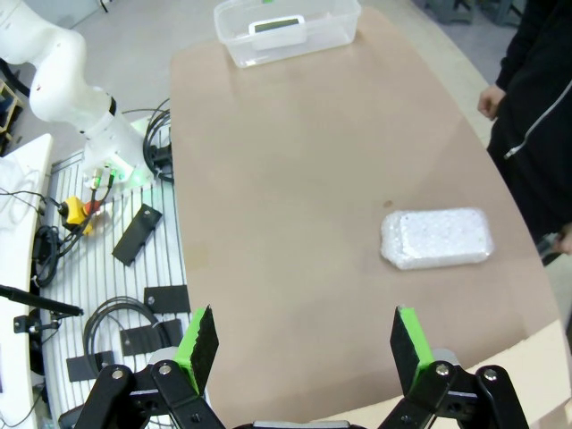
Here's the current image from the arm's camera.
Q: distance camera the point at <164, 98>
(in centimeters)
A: 198.7 cm
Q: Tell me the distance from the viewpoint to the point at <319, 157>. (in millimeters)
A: 575 mm
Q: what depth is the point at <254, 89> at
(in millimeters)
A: 666 mm
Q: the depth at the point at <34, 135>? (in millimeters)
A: 2156 mm
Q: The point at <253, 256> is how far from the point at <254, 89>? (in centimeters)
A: 37.5 cm
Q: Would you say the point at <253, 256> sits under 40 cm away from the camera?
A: no
